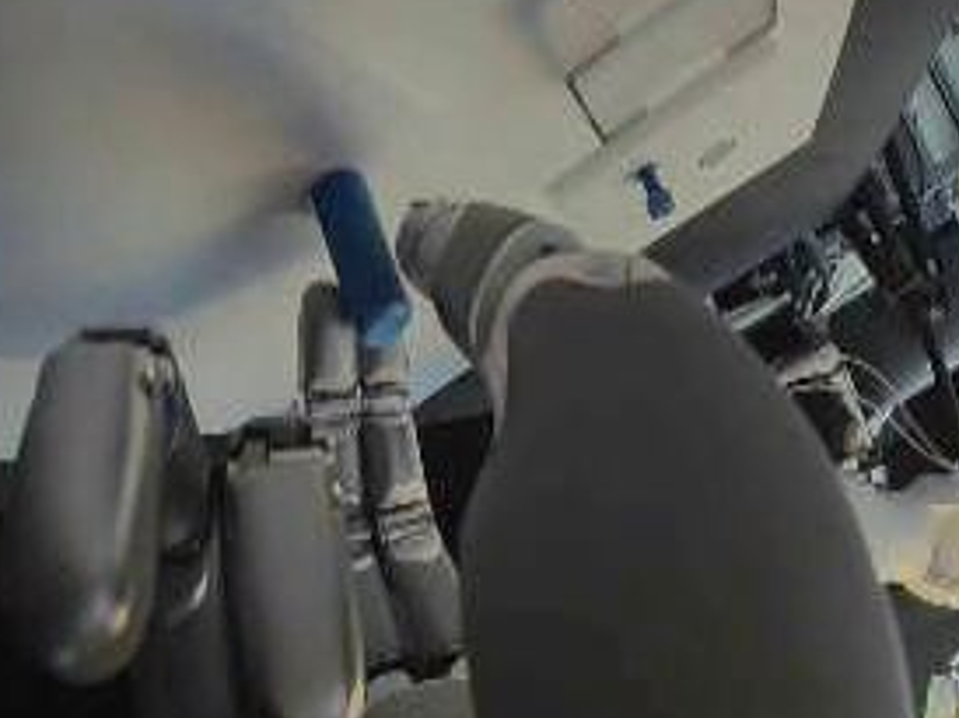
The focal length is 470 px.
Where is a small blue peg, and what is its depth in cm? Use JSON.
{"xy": [355, 253], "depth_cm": 12.1}
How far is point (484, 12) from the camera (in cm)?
10.7
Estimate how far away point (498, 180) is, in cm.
18.0
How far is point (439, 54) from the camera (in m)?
0.113
